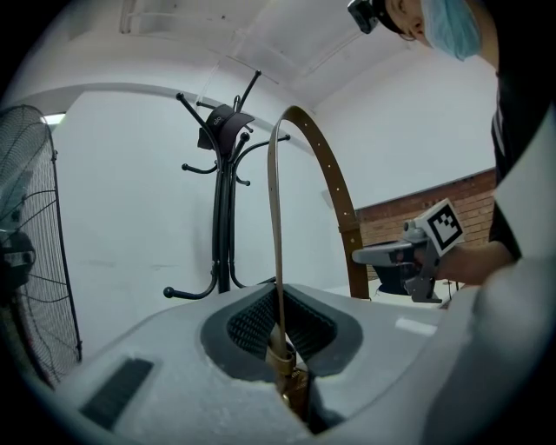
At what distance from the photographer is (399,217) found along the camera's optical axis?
105.1 centimetres

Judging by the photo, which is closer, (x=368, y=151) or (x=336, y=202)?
(x=336, y=202)

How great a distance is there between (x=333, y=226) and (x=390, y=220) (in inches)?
24.29

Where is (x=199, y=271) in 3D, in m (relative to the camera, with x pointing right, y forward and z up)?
(-0.385, 0.559, -0.244)

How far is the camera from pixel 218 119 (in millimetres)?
291

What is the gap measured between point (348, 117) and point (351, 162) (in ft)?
2.38

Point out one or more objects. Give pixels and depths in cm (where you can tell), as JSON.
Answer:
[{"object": "rack", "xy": [227, 235], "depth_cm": 31.2}, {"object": "strap", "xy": [275, 216]}, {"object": "buckle", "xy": [279, 355]}]

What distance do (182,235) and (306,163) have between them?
4.222 ft

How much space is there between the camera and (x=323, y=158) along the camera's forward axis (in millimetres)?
234

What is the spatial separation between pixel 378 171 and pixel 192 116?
1.76 m

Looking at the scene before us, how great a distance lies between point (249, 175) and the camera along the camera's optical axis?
85.8cm

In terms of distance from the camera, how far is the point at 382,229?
3.828 ft

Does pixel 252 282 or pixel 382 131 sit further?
pixel 382 131

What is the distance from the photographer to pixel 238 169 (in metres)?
0.81

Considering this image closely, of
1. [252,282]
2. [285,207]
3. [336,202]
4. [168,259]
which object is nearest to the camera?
[336,202]

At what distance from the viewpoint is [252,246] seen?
2.506ft

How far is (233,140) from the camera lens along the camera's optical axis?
1.006 feet

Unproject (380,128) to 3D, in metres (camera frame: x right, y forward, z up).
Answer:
(1.217, 1.126, 1.114)
